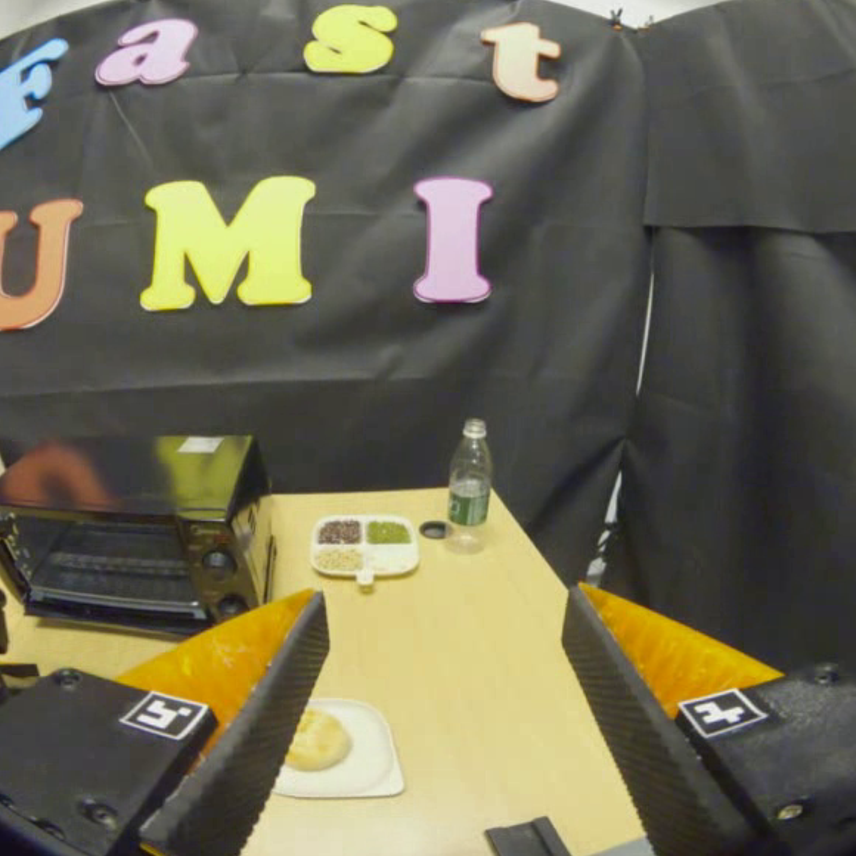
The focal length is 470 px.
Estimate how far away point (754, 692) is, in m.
0.064
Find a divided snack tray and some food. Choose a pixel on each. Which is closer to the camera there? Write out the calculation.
Divided snack tray: at (349, 549), depth ≈ 64.0 cm
Food: at (322, 741), depth ≈ 30.7 cm
Depths: 30.7 < 64.0
Answer: food
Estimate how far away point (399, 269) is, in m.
0.910
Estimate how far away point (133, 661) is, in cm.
38.3
